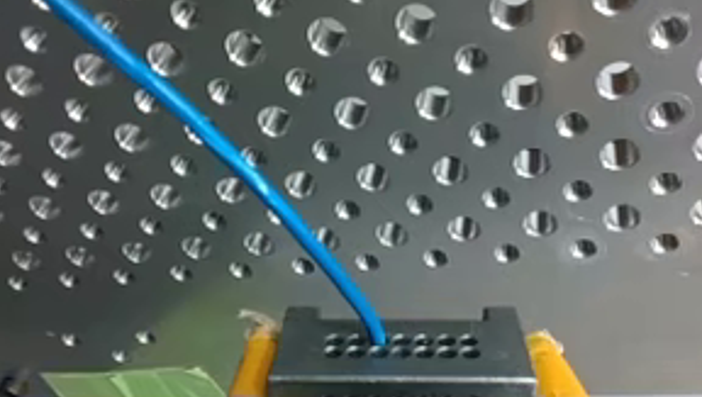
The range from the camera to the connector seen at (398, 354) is 0.13 m.
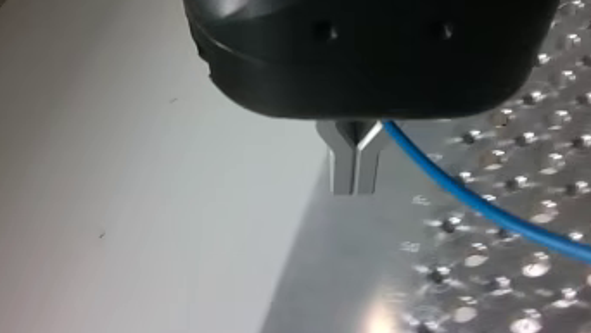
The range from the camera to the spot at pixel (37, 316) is 0.26 m.
